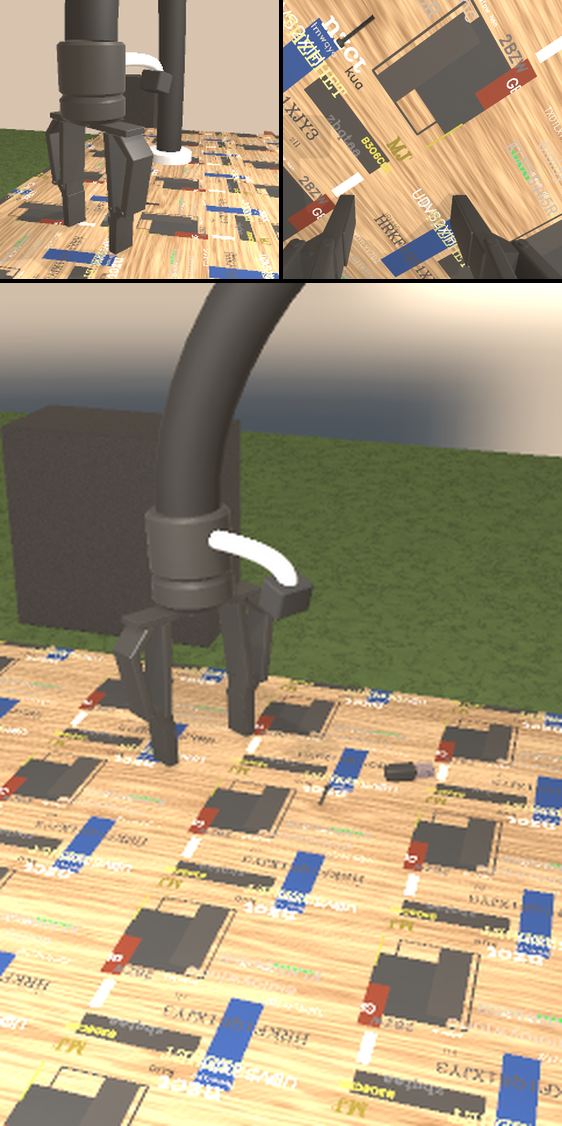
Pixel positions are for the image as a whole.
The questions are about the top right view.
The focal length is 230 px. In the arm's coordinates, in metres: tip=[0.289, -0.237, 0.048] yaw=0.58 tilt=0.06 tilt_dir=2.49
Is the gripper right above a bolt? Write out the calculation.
Bolt: pixel (354, 31)
Spot straight below the gripper: (402, 205)
Offset right in the picture ≈ -0.029 m
Offset up in the picture ≈ 0.114 m
Picture right, in the arm's axes = (cos(yaw), sin(yaw)) = (cos(0.58), sin(0.58)) = (0.836, 0.548)
Picture up, in the arm's axes = (-sin(yaw), cos(yaw)) = (-0.548, 0.836)
Move = offset right * picture right + offset up * picture up = -0.029 * (0.836, 0.548) + 0.114 * (-0.548, 0.836) = (-0.087, 0.079) m
Target = tip + move = (0.289, -0.237) + (-0.087, 0.079) = (0.202, -0.158) m
Distance to move = sqrt((-0.087)^2 + 0.079^2) = 0.118 m
Lined up (within 0.02 m)? 0.118 >= 0.02, so no
